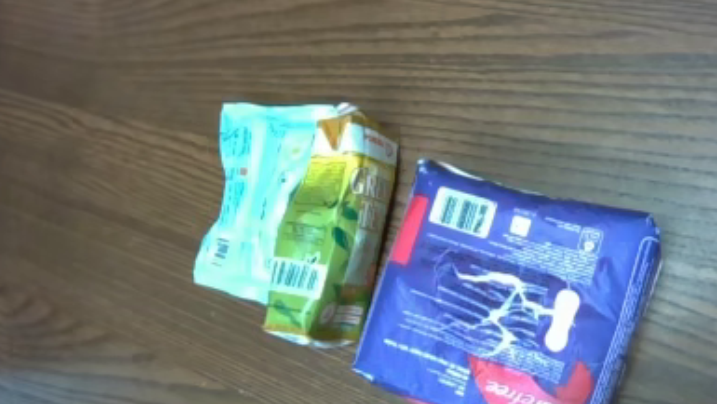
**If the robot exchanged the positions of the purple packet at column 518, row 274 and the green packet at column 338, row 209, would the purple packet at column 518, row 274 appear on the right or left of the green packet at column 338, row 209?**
left

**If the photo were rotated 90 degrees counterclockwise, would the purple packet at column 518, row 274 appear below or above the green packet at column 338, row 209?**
above

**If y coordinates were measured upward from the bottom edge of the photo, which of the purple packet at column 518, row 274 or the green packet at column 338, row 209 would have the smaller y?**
the purple packet

